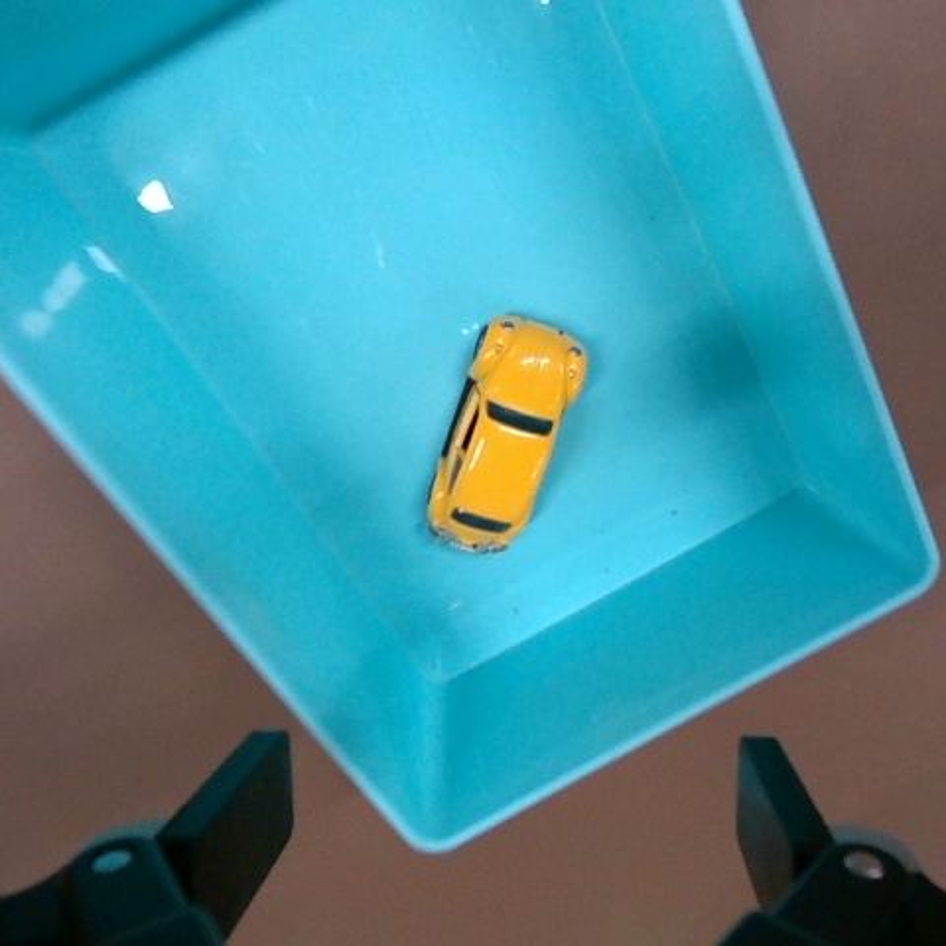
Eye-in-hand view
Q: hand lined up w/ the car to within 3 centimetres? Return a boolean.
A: false
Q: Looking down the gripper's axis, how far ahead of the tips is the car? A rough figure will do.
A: around 17 centimetres
